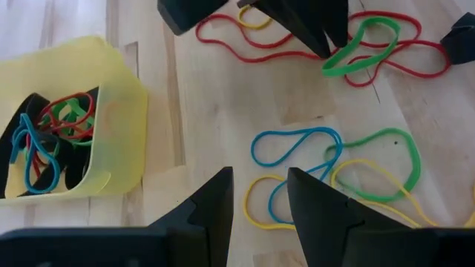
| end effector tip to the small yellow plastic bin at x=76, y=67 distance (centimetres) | 21.0 |
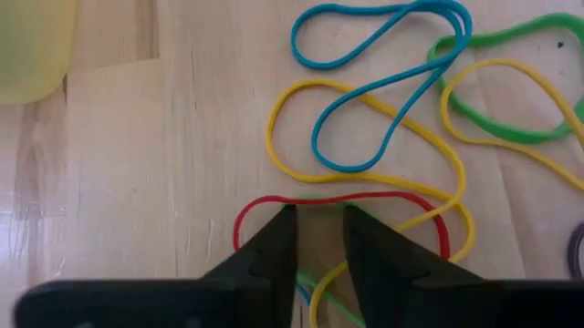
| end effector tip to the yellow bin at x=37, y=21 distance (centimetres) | 13.4 |
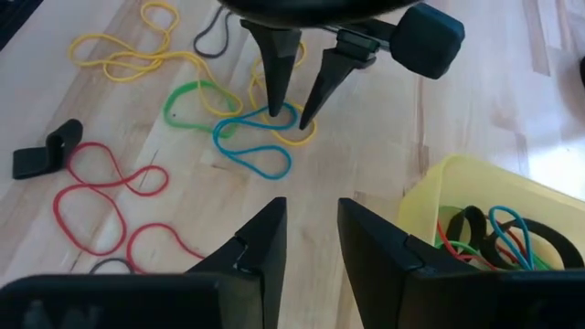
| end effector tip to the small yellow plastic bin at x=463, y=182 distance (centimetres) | 17.1 |
